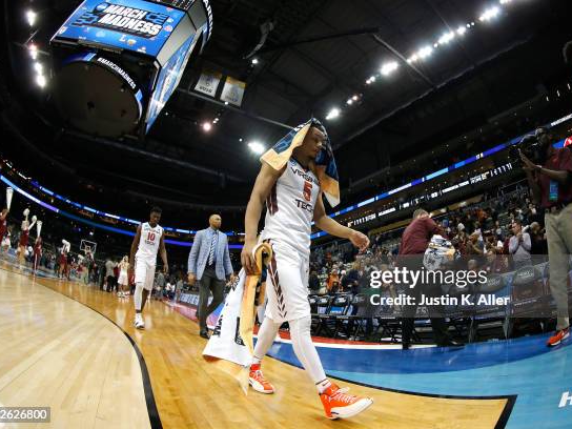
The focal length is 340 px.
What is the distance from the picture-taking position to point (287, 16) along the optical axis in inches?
545

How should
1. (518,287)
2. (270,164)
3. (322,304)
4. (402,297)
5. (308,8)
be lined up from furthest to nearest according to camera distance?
(308,8) → (322,304) → (402,297) → (518,287) → (270,164)

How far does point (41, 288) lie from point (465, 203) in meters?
17.2

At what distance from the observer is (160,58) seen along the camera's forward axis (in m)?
7.71

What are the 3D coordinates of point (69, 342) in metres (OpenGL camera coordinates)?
(-2.02, -1.20, -3.27)

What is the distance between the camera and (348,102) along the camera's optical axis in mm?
18173

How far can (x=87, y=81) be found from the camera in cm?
919

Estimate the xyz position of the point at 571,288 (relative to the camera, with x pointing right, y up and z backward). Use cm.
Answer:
(276, -72, -317)

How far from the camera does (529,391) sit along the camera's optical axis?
200 cm

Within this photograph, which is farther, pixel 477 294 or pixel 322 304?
pixel 322 304

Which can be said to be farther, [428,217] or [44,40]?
[44,40]

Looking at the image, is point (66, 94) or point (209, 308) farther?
point (66, 94)

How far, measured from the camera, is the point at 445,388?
7.86ft

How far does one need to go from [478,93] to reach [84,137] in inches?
1053

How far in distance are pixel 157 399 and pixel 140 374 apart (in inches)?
23.5

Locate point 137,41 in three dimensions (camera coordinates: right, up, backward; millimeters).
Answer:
(-3185, 3715, -7441)

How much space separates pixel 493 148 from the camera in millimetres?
15745

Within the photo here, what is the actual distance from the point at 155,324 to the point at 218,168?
2359 centimetres

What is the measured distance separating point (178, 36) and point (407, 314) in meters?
7.83

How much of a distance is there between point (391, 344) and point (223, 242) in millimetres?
2986

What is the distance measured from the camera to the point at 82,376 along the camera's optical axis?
2.17 meters

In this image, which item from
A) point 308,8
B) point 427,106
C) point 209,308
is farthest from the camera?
point 427,106

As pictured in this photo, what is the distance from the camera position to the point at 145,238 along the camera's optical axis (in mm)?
5654
